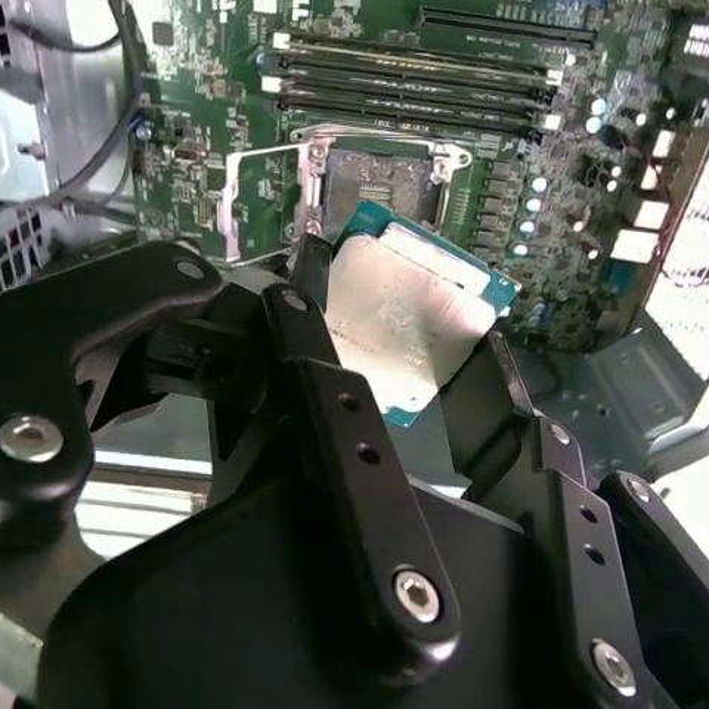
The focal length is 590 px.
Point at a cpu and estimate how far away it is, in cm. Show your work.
Location: (409, 318)
Opposite edges: (330, 275), (465, 360)
Span in pixels = sqrt((465 - 330)^2 + (360 - 275)^2) = 160 px
Actual span: about 4.3 cm
Distance from the camera = focal length * actual span / span in pixels = 590 * 4.3 / 160 = 15.9 cm
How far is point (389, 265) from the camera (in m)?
0.140
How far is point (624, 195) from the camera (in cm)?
33.7
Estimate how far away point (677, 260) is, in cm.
31.2
